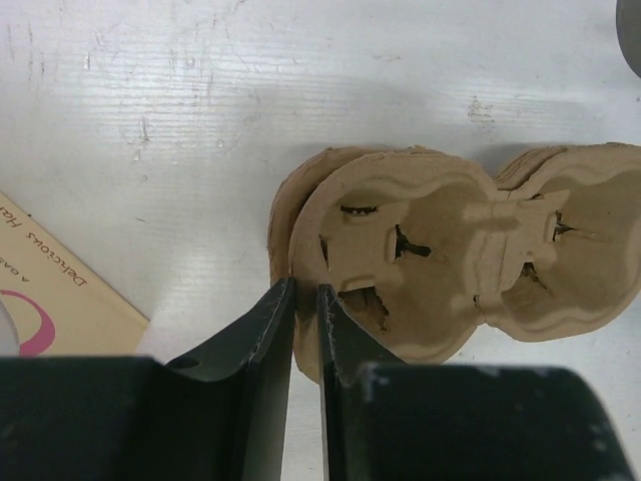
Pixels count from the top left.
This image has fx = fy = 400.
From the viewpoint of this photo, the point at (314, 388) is 278 millimetres away.
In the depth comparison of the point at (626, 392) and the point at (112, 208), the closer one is the point at (112, 208).
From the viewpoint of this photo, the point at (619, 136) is 253 millimetres away.
